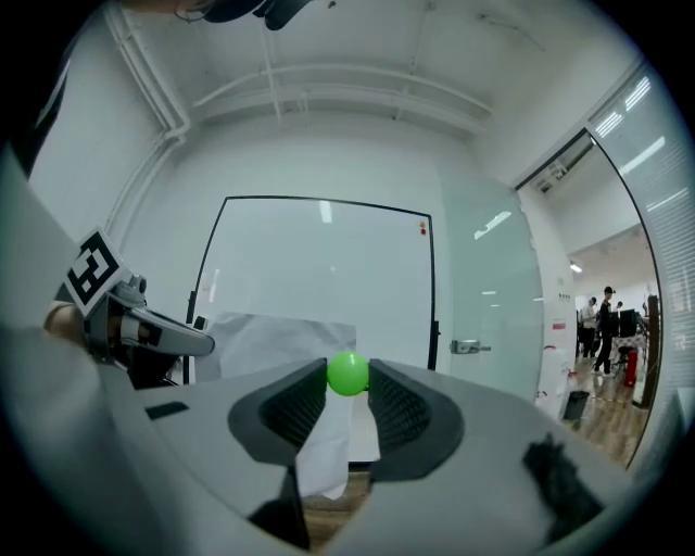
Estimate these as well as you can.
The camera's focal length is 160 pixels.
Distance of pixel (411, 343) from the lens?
67.6 centimetres
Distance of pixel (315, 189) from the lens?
114.2 centimetres
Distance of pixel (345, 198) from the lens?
113.7 centimetres
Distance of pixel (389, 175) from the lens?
123.0 centimetres
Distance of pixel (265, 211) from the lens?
76.7 centimetres
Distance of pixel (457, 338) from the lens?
73.5 centimetres
